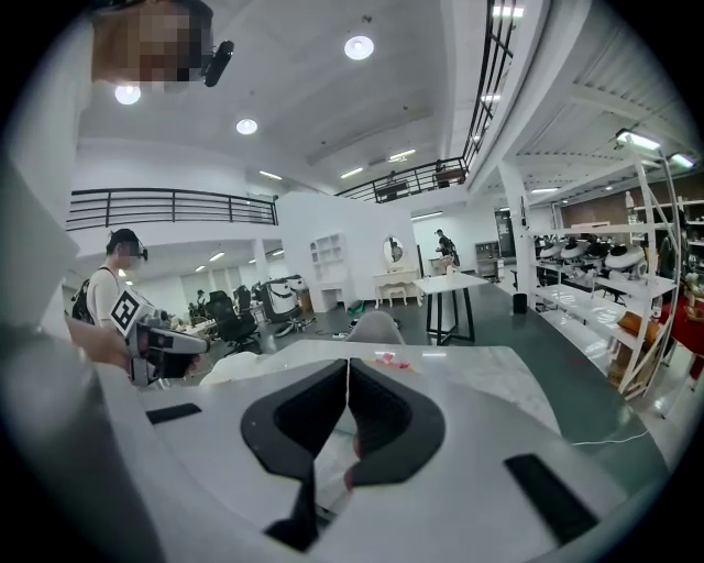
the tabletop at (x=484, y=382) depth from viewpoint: 0.40 meters
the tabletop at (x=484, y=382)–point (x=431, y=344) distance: 1.59 meters
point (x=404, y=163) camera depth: 6.64 meters
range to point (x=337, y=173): 7.60 meters
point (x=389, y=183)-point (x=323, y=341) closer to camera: point (x=323, y=341)
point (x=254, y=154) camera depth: 4.63 meters
